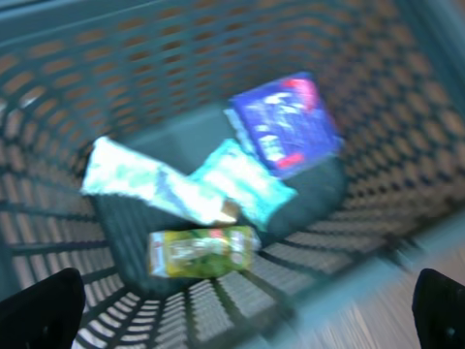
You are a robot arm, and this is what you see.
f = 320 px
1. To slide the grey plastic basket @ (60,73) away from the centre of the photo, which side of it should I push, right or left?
right
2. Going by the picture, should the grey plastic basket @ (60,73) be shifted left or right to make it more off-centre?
left
